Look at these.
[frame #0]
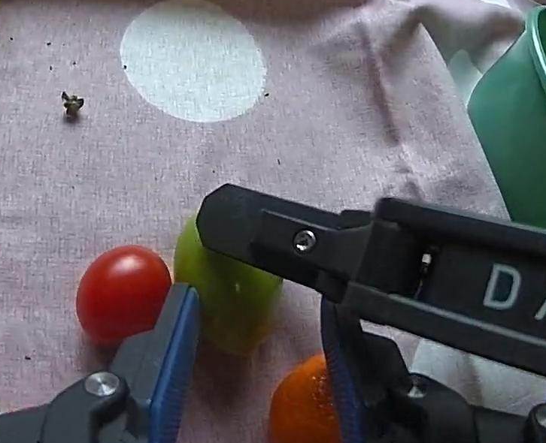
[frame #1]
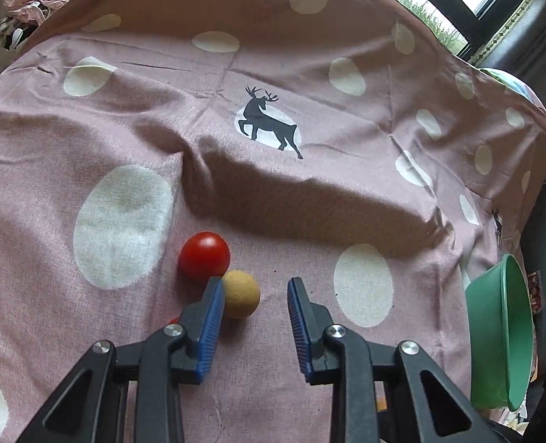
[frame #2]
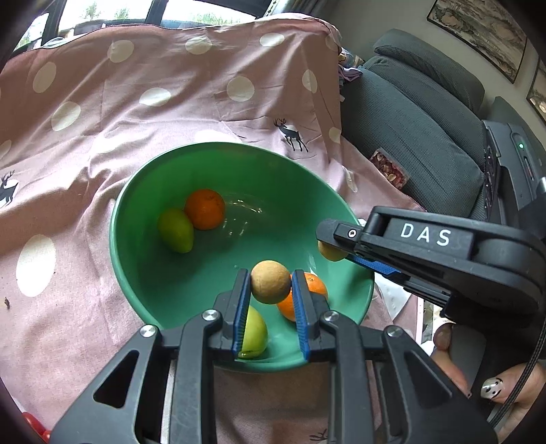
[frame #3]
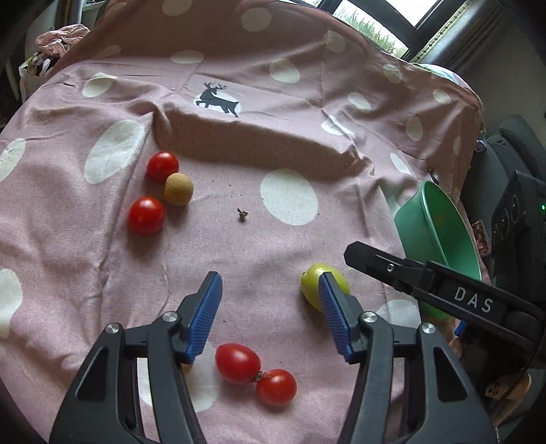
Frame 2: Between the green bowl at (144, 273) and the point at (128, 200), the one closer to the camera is the point at (128, 200).
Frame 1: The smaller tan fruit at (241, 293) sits 0.120 m from the camera.
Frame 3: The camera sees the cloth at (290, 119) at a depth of 0.290 m.
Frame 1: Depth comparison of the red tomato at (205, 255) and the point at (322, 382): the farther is the red tomato at (205, 255).
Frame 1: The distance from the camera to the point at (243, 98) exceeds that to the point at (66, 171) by 0.110 m.
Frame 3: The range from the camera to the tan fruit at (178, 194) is 0.150 m.
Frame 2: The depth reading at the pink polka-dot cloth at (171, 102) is 0.335 m.
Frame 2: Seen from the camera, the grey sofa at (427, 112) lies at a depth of 0.540 m.
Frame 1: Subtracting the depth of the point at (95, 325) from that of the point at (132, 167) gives 0.036 m.
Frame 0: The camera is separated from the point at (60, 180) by 0.145 m.
